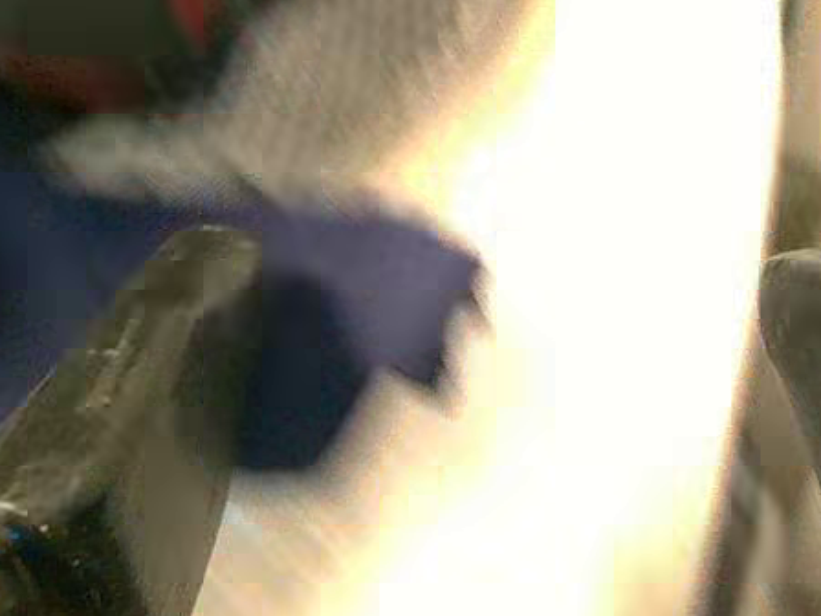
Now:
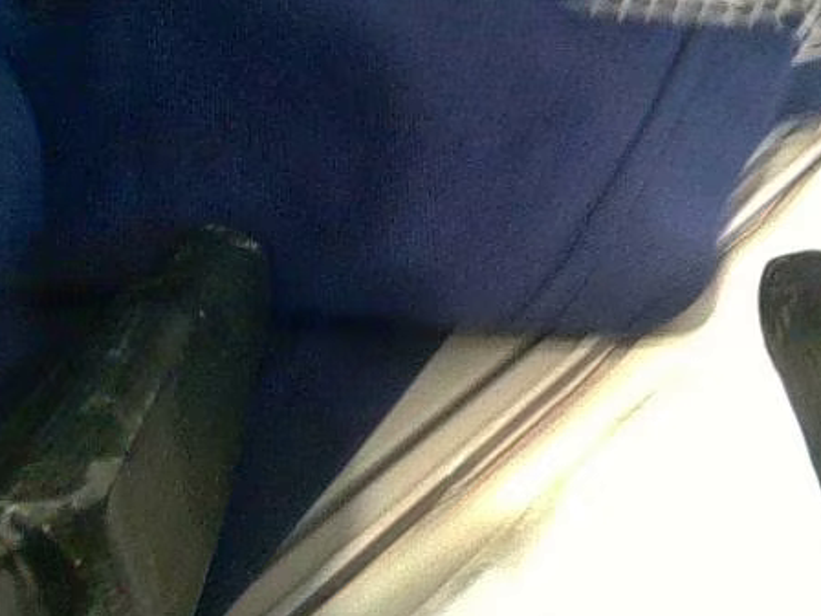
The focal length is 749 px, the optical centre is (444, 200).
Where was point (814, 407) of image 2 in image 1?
on the gripper
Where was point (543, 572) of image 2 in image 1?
hidden
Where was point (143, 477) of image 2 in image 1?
on the gripper
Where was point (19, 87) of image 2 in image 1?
out of view
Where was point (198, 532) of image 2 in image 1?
on the gripper
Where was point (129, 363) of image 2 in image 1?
on the gripper
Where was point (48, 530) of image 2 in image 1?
on the gripper
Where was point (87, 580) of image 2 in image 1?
on the gripper
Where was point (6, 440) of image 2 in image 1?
on the gripper
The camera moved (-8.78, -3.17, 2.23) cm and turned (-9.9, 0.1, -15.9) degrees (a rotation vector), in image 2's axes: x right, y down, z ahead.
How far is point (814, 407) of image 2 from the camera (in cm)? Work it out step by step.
Same point in image 1: it moves with the camera, so can't triangulate
Depth by eye ≈ 8.8 cm
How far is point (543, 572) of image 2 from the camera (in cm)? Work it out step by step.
Same point in image 1: hidden, so can't triangulate
Depth by eye ≈ 11.6 cm
